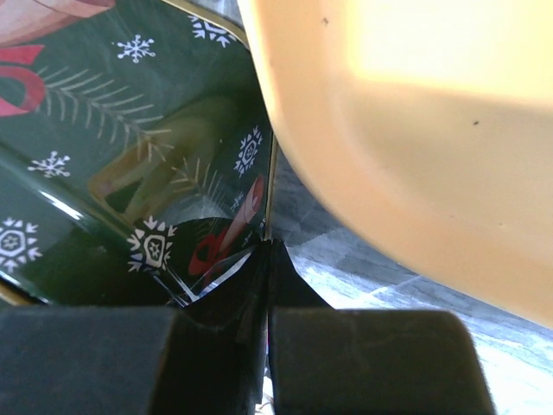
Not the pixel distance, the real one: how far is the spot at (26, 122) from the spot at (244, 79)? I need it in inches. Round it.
2 in
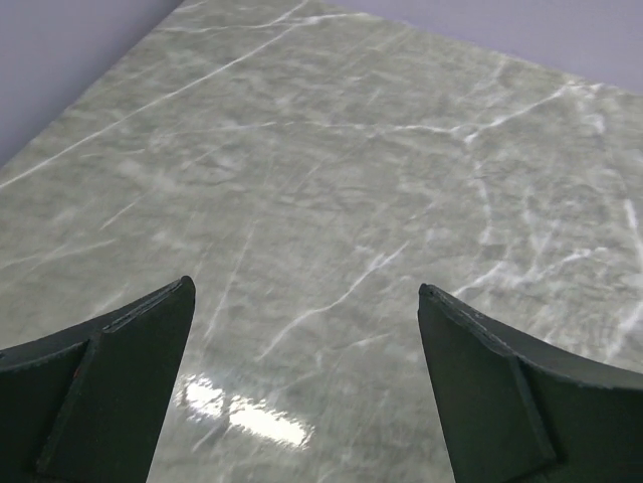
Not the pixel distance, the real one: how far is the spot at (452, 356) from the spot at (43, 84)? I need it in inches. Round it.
14 in
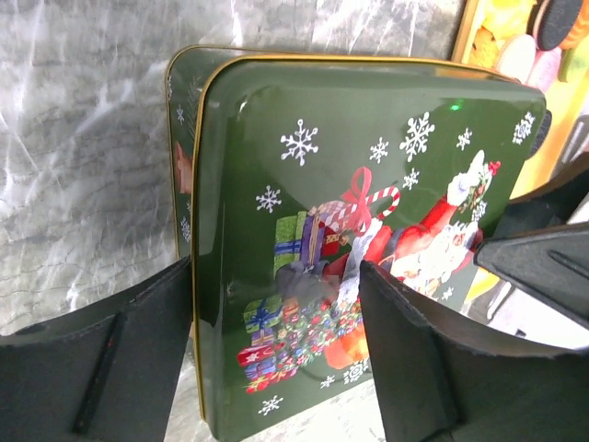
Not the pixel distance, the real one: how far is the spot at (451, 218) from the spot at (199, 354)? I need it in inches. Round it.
5 in
